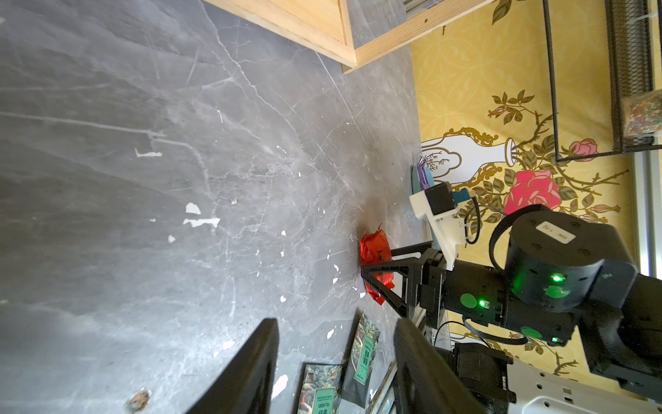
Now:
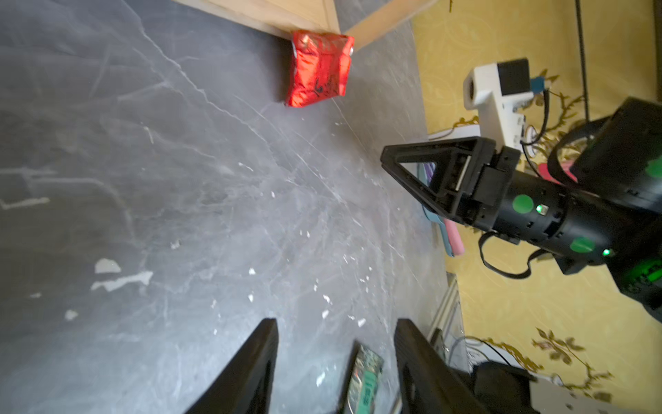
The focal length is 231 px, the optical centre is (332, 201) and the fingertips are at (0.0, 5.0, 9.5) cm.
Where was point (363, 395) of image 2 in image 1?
[363, 355]
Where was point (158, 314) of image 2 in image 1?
[222, 251]
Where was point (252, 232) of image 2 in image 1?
[284, 202]
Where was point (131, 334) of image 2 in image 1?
[205, 262]
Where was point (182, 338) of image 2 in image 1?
[237, 273]
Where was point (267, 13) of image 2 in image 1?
[302, 30]
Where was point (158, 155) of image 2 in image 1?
[225, 132]
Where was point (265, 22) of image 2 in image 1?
[301, 37]
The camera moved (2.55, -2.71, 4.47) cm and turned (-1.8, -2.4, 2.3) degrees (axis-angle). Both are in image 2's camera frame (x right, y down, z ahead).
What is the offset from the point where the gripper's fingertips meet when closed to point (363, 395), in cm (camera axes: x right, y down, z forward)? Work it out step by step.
Match in image 1: (363, 355)
Lens distortion: small
With the camera's turn undone = (363, 355) rotated by (1.8, 2.4, -2.3) degrees = (378, 344)
Disparity in y = 344 − 395 = -51 px
Pixels from centre = 344 − 201 = 143 px
Depth = (focal length × move down − pixels from centre × move ahead) ÷ disparity = (231 × (-2.71) − 143 × 4.47) ÷ (-51) = (-626.01 − 639.21) ÷ (-51) = -1265.22 ÷ (-51) = 24.8 cm
Right of the camera ≈ 3.3 cm
Down from the camera ≈ 19.6 cm
From the fingertips = (right, down, depth) − fingertips = (3.3, 19.6, 24.8) − (0.0, 5.0, 9.5) = (3.3, 14.6, 15.3) cm
Would the fingertips close on that exact spot? no
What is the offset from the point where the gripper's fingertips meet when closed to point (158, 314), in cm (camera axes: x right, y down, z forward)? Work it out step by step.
Match in image 1: (222, 251)
Lens distortion: small
With the camera's turn undone = (222, 251) rotated by (1.8, 2.4, -2.3) degrees = (236, 247)
Disparity in x = 236 − 158 = 78 px
Pixels from centre = 236 − 332 = -96 px
Depth = (focal length × move right − pixels from centre × move ahead) ÷ disparity = (231 × 2.55 − (-96) × 4.47) ÷ 78 = (589.05 − (-429.12)) ÷ 78 = 1018.17 ÷ 78 = 13.1 cm
Right of the camera ≈ -9.9 cm
Down from the camera ≈ 6.0 cm
From the fingertips = (right, down, depth) − fingertips = (-9.9, 6.0, 13.1) − (0.0, 5.0, 9.5) = (-9.9, 1.0, 3.6) cm
Would the fingertips close on that exact spot? no
